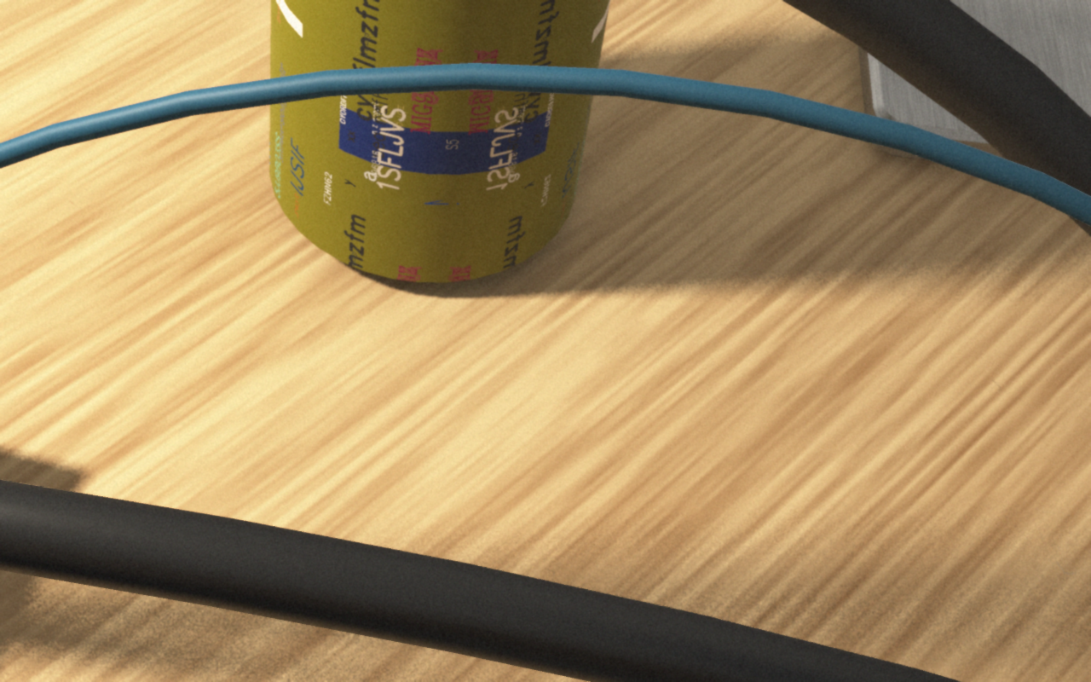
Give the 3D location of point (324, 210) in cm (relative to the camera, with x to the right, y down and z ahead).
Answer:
(-5.1, -3.0, 45.2)

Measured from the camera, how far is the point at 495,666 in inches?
15.79

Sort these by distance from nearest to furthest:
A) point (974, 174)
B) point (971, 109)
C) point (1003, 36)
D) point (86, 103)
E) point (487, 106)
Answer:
1. point (974, 174)
2. point (971, 109)
3. point (487, 106)
4. point (86, 103)
5. point (1003, 36)

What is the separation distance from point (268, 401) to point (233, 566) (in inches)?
9.83

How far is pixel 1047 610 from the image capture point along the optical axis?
42.6cm

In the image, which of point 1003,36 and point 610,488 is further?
point 1003,36

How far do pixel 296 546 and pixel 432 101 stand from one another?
234mm

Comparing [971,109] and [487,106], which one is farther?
[487,106]

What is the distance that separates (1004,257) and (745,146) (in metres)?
0.072

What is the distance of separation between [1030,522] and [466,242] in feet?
0.470

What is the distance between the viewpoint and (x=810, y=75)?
0.532m

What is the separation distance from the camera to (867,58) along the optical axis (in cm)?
52.5

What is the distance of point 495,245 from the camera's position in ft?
1.494

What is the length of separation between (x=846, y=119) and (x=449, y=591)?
0.316 ft

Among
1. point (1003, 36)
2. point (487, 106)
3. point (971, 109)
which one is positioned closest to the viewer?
point (971, 109)

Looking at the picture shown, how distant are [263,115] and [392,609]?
323 mm

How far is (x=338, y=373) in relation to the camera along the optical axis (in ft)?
1.464

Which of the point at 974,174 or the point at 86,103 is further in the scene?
the point at 86,103

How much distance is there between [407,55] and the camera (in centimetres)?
40.6

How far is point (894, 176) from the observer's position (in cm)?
51.0

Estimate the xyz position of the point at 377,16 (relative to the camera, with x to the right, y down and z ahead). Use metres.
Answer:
(-0.035, -0.067, 0.401)

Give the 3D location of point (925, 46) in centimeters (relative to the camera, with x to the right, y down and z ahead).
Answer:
(5.7, -4.4, 29.3)

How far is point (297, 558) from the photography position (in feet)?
0.629
